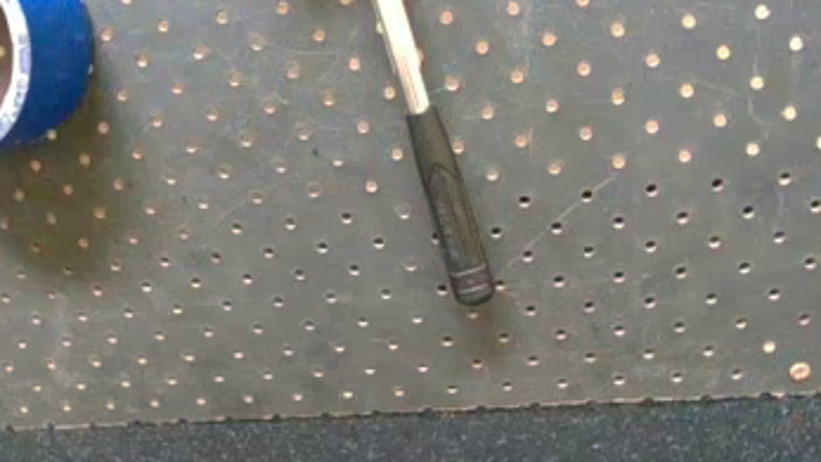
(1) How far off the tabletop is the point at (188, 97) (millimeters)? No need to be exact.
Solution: 163
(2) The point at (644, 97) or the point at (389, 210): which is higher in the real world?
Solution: point at (644, 97)
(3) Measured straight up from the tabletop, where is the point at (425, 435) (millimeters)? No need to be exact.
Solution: 0
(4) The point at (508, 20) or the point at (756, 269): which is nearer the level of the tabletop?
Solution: point at (756, 269)
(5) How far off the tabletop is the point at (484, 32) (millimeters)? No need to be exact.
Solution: 173
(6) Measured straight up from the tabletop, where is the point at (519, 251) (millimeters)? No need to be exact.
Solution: 81
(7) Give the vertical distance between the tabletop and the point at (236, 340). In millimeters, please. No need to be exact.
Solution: 45
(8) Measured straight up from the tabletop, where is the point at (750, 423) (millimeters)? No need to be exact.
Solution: 0
